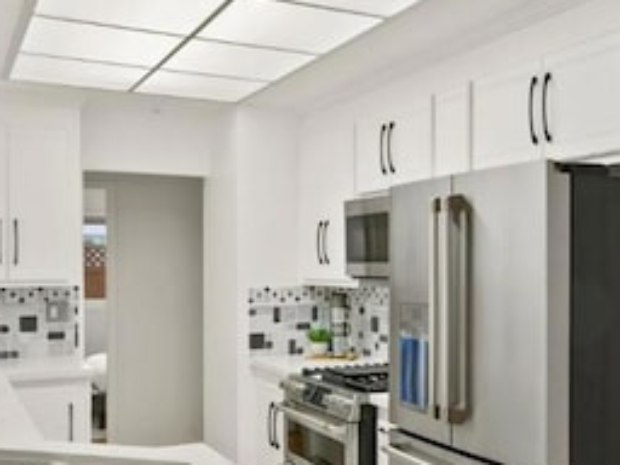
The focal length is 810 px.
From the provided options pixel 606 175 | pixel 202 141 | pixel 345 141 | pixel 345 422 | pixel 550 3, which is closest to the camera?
pixel 606 175

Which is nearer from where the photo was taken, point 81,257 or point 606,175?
point 606,175

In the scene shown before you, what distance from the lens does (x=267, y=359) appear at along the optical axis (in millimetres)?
4816

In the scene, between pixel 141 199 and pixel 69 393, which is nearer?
pixel 69 393

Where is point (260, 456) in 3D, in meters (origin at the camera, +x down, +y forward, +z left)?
(1.34, 4.83, 0.28)

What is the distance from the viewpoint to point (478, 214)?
2522 mm

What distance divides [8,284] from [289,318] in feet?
5.34

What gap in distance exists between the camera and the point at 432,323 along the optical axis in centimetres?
264

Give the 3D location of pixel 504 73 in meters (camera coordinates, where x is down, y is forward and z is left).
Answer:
(-0.60, 3.01, -0.74)

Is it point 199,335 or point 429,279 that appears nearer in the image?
point 429,279

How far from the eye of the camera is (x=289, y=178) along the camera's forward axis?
5067mm

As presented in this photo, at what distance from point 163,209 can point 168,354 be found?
101cm

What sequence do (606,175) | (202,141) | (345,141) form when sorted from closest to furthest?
(606,175), (345,141), (202,141)

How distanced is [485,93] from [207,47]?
120cm

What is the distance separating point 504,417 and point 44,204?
3205 mm

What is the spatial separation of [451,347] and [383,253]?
3.91 feet

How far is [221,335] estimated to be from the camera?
526 cm

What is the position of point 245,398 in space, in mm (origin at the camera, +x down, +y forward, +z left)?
(1011, 4939, 377)

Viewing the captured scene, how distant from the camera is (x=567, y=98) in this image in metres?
2.69

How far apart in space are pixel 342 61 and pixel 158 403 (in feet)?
9.84

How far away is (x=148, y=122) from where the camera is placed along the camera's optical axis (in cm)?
522

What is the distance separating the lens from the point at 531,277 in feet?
7.51

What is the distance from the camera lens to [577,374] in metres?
2.26
